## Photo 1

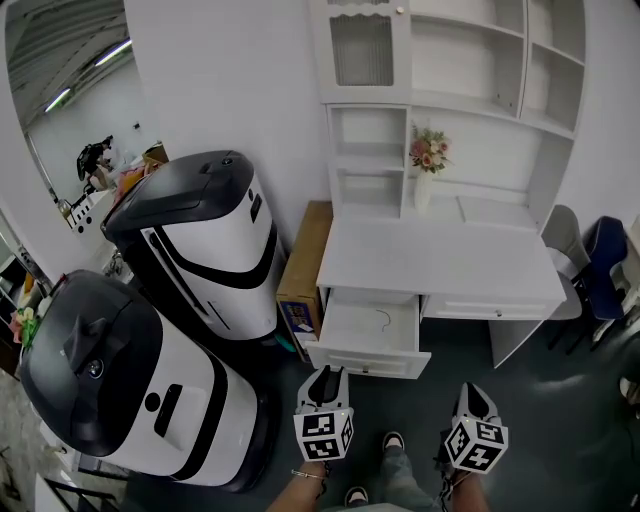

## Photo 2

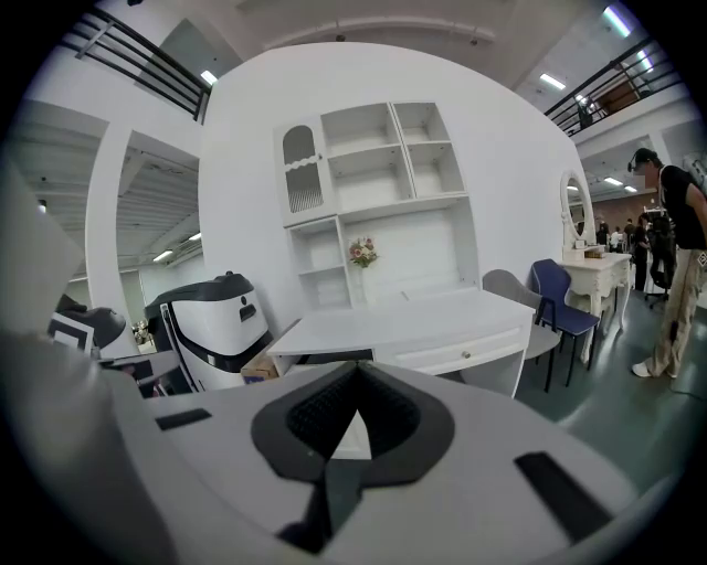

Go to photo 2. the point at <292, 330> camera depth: 0.730 metres
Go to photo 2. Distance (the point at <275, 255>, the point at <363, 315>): 0.796 metres
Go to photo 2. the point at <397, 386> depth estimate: 0.074 metres
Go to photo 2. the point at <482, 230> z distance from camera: 0.977 metres
